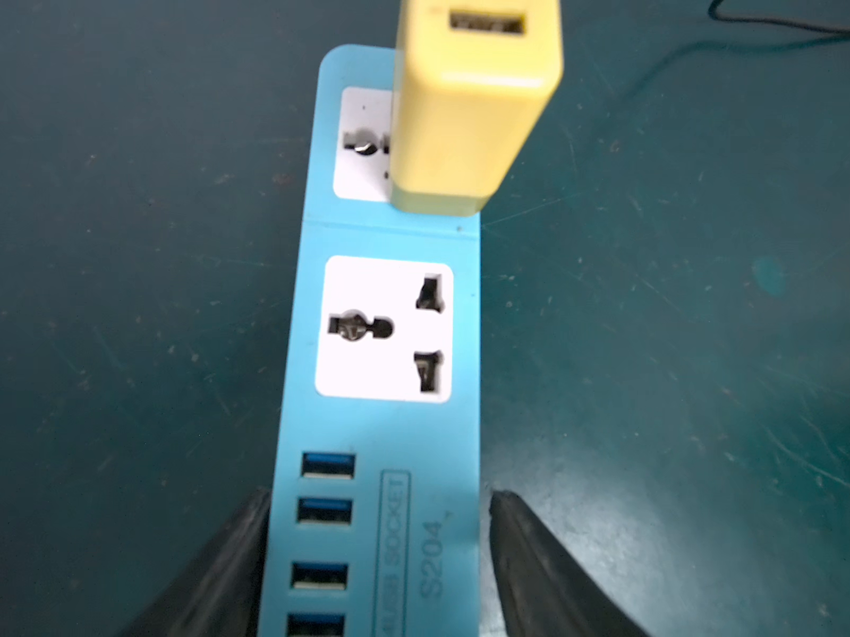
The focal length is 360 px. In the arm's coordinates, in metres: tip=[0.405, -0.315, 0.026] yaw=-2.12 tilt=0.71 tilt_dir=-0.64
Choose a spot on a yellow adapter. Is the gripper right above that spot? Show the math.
Yellow adapter: at (470, 110)
Spot straight below the gripper: (386, 513)
Offset right in the image ≈ 0.011 m
Offset up in the image ≈ 0.075 m
Image right, in the arm's axes = (cos(yaw), sin(yaw)) = (cos(-2.12), sin(-2.12)) = (-0.522, -0.853)
Image up, in the arm's axes = (-sin(yaw), cos(yaw)) = (0.853, -0.522)
Move = offset right × image right + offset up × image up = 0.011 × (-0.522, -0.853) + 0.075 × (0.853, -0.522) = (0.058, -0.049) m
Goal = tip + move = (0.405, -0.315) + (0.058, -0.049) = (0.463, -0.364) m
Distance to move = √(0.058² + (-0.049)²) = 0.076 m
Lined up (within 0.02 m)? 0.076 ≥ 0.02, so no
